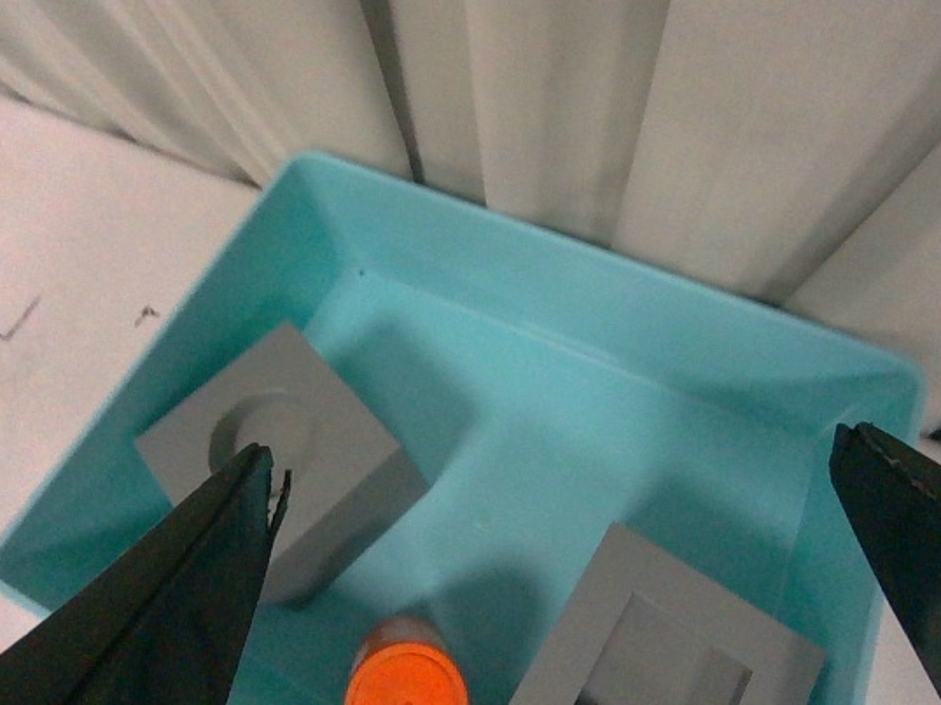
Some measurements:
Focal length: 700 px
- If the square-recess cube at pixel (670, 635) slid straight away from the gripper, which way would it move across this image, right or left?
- Right.
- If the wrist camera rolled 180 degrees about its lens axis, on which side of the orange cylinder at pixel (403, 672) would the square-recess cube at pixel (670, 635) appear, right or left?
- Left.
